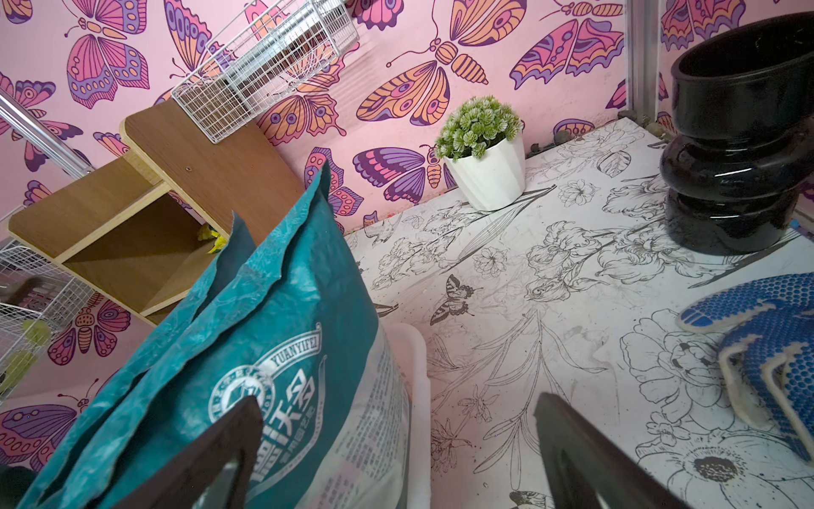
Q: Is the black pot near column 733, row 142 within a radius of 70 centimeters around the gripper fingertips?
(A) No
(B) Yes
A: (B) Yes
